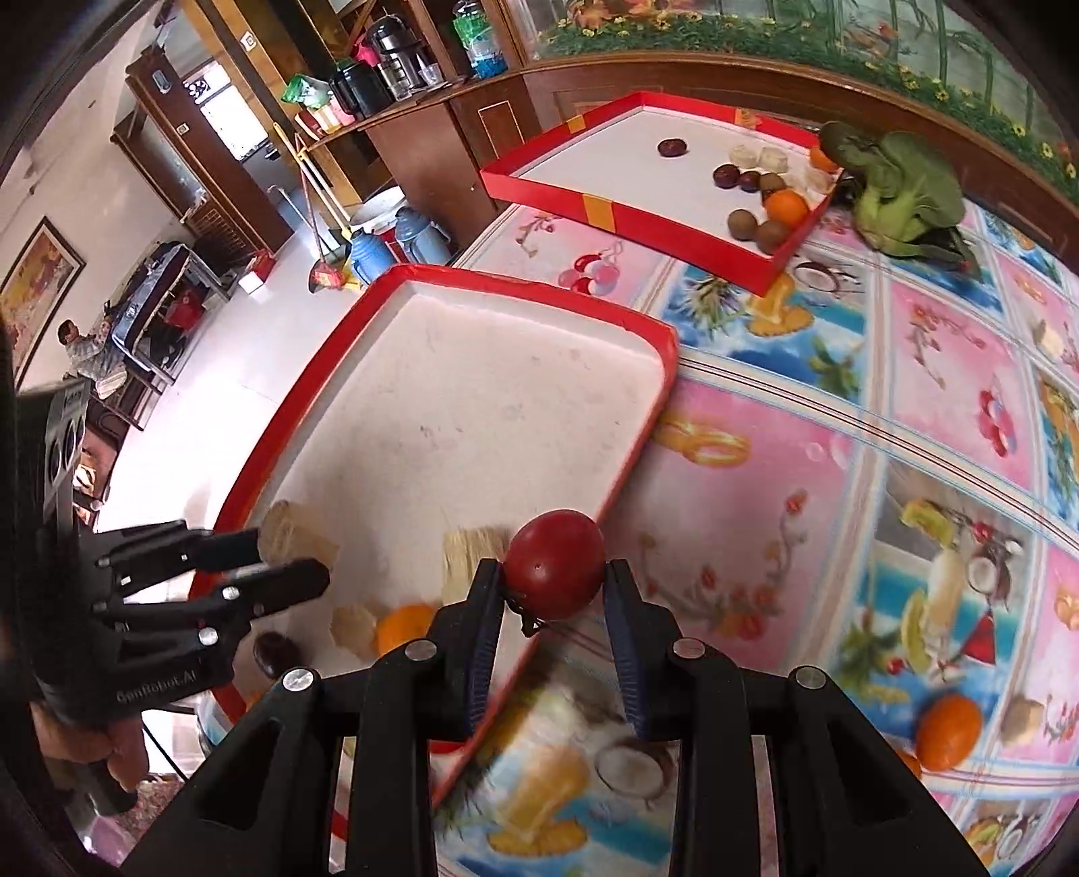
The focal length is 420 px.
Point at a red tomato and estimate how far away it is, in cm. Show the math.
Pixel: (556, 555)
Edge pixels: (547, 512), (562, 619)
Span in the image = √((562 − 547)² + (619 − 512)²) = 108 px
Physical span ≈ 3.1 cm
Depth = focal length × physical span ÷ span in the image = 420 × 3.1 ÷ 108 = 12.1 cm
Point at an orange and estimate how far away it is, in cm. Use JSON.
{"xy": [406, 623], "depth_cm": 15.5}
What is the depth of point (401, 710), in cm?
6.0
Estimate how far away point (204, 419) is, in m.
1.765
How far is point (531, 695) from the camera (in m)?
0.162
